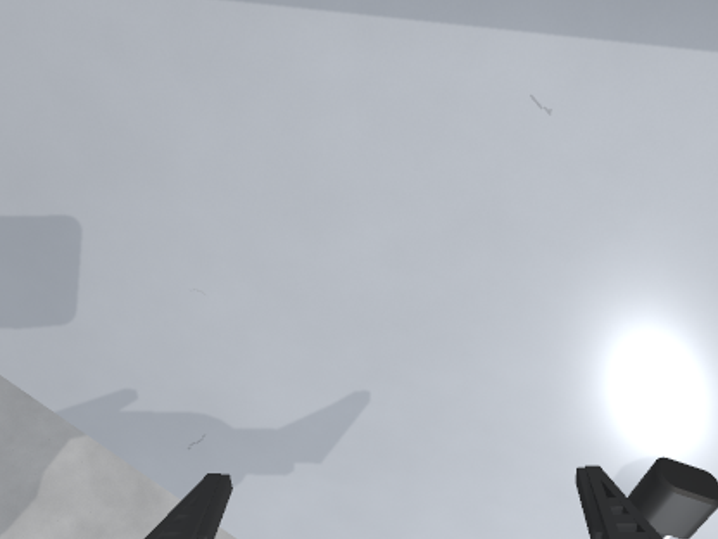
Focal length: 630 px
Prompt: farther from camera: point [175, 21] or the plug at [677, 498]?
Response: The plug at [677, 498].

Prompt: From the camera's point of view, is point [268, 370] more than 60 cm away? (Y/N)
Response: N.

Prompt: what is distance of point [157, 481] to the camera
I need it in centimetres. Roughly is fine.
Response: Approximately 32 cm.

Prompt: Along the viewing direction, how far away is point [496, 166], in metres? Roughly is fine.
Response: Approximately 0.19 m.

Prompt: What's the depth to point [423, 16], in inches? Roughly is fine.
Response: Approximately 7 in.

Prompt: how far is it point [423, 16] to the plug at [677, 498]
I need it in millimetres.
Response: Approximately 191 mm.

